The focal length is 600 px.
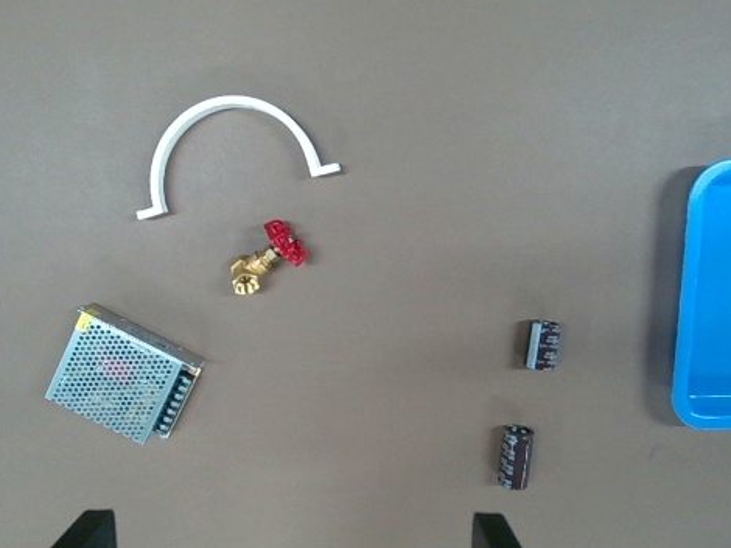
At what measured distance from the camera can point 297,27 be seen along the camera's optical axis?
58.1cm

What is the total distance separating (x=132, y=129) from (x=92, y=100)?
4.7cm

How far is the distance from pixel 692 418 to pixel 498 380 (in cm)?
19.4

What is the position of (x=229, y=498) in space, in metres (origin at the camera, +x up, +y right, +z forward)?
(-0.245, -0.148, 0.633)

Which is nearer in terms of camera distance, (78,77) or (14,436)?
(78,77)

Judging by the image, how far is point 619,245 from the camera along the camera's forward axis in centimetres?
62.0

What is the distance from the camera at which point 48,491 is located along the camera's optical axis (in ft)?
2.042

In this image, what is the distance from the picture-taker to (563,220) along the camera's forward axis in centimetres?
61.5

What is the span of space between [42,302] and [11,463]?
0.603 feet

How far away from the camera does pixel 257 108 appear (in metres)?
0.574

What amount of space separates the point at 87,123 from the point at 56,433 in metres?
0.324

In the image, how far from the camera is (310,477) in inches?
24.94

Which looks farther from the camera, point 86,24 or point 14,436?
point 14,436

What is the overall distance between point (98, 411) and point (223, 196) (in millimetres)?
252

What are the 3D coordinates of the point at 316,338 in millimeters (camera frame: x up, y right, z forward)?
(-67, -51, 616)

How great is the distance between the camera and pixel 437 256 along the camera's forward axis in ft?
2.010

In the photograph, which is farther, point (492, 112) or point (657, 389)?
point (657, 389)

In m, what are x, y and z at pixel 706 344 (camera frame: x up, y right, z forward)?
(-0.074, 0.350, 0.633)

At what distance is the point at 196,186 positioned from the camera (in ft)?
1.947

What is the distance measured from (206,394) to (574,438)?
39.3 cm

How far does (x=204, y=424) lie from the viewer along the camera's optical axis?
621mm
